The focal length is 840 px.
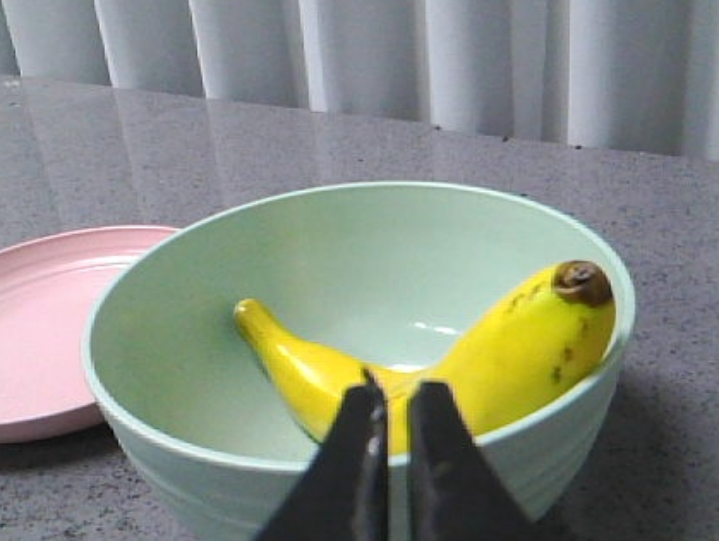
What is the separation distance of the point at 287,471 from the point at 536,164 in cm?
46.8

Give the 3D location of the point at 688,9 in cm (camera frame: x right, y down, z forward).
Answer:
(24.7, -19.5, 61.4)

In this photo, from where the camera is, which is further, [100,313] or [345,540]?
[100,313]

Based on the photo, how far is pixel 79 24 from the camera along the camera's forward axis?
964 mm

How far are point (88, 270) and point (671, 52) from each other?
1.488ft

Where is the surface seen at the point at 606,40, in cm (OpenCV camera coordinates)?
(19.1, -17.8, 63.6)

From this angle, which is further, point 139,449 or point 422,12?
point 422,12

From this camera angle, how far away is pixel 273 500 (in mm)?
236

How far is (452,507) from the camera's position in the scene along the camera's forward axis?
0.08 metres

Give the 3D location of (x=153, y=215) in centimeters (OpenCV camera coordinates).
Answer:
(-15.3, -4.1, 62.8)

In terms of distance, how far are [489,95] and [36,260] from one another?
39.3cm

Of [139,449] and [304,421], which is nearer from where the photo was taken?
[139,449]

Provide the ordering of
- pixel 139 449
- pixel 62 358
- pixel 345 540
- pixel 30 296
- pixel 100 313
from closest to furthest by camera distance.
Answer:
1. pixel 345 540
2. pixel 139 449
3. pixel 100 313
4. pixel 62 358
5. pixel 30 296

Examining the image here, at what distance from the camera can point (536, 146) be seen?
2.236 ft

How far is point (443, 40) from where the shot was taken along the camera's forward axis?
0.71 m

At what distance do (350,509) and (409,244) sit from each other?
310 millimetres

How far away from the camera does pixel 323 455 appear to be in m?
0.09

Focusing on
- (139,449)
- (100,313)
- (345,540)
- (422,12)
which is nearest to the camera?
(345,540)

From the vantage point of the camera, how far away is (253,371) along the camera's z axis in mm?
372

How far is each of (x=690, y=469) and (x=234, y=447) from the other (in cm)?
18.3

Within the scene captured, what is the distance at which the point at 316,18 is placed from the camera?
2.525 ft

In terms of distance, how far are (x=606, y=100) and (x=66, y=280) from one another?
425mm

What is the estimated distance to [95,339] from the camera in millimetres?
306
